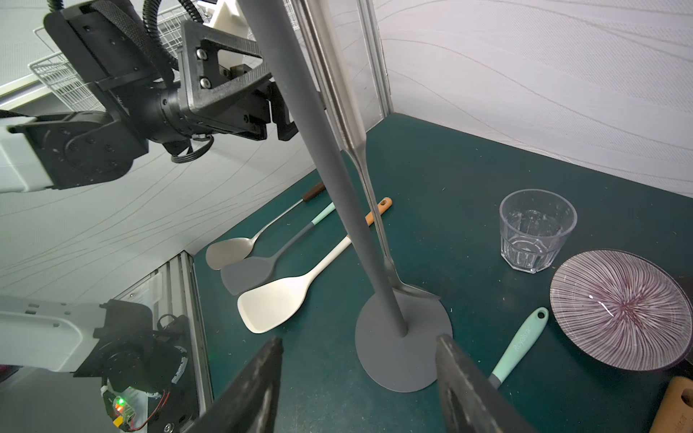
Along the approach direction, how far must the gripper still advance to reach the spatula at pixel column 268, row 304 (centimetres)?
25.4

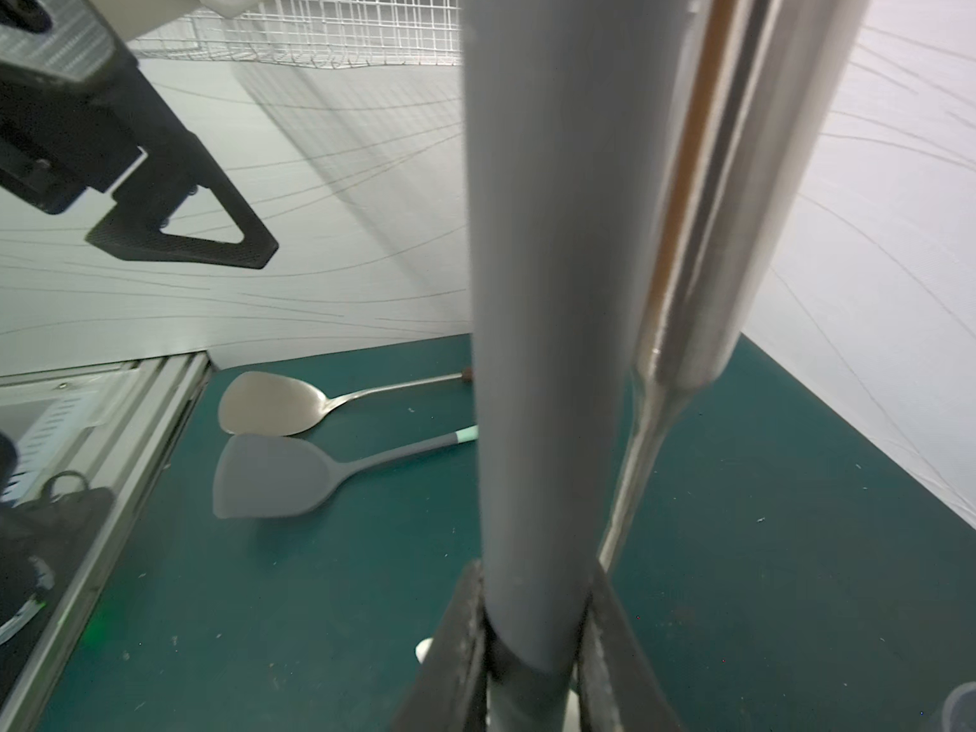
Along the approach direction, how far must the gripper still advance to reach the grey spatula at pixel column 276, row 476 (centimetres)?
23.0

